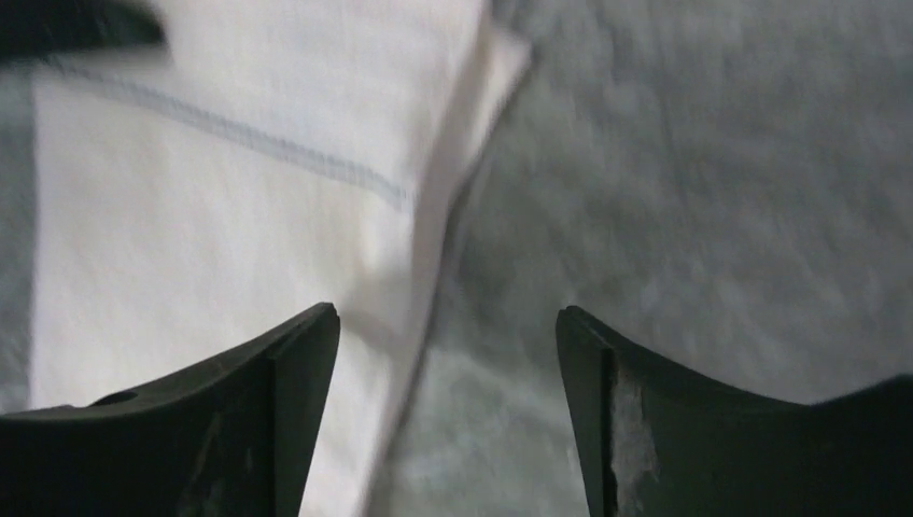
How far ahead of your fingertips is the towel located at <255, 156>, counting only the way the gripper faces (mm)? 49mm
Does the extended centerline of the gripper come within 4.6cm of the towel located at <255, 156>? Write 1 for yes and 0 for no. 0
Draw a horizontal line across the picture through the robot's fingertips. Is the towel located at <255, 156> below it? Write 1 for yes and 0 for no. 0
